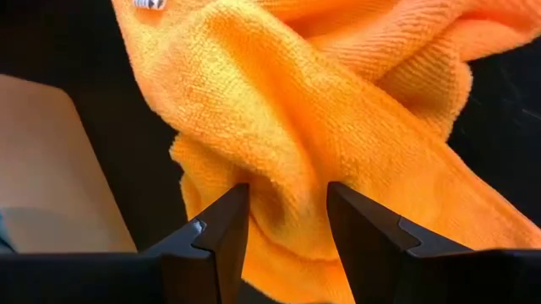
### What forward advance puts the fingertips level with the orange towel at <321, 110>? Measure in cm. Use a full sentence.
Moving straight along its axis, the tool tip reaches the level of the orange towel at <321, 110> after 0.6 cm.

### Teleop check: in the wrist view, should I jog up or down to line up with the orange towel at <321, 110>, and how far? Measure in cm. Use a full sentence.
According to the wrist camera, the orange towel at <321, 110> sits relative to the claw's center line at 3.4 cm up.

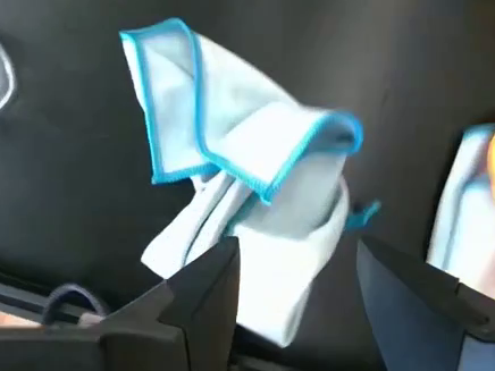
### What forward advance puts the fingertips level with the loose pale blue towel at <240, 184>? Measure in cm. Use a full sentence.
Moving straight along its axis, the tool tip reaches the level of the loose pale blue towel at <240, 184> after 9.9 cm.

